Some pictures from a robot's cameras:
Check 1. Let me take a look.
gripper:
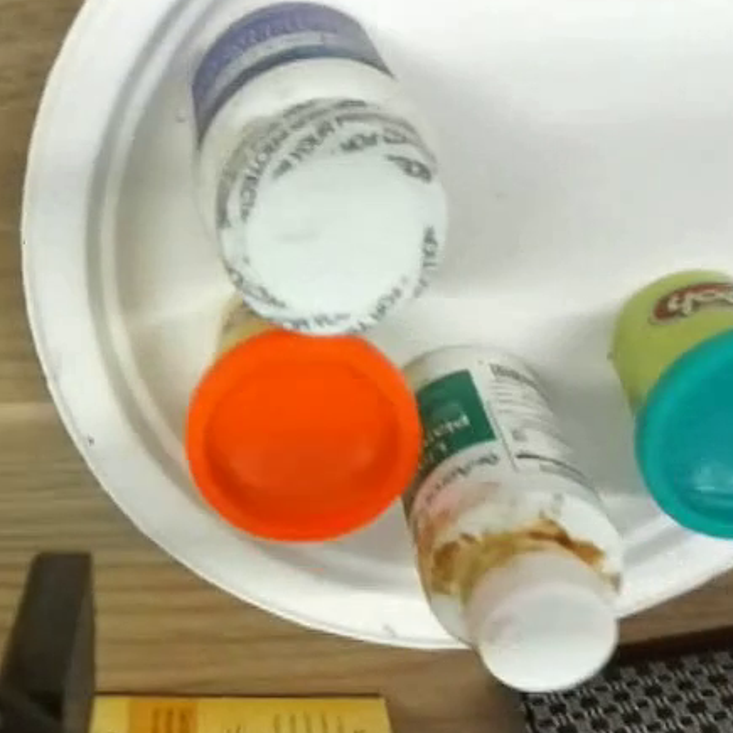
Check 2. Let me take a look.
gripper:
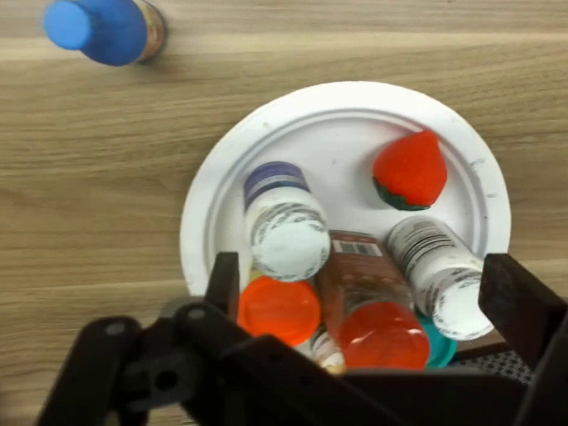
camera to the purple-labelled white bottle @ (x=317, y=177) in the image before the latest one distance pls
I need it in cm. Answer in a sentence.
The depth of the purple-labelled white bottle @ (x=317, y=177) in the image before the latest one is 20.7 centimetres.
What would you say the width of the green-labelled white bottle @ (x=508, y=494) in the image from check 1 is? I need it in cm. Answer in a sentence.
From the image, the width of the green-labelled white bottle @ (x=508, y=494) in the image from check 1 is estimated at 3.9 centimetres.
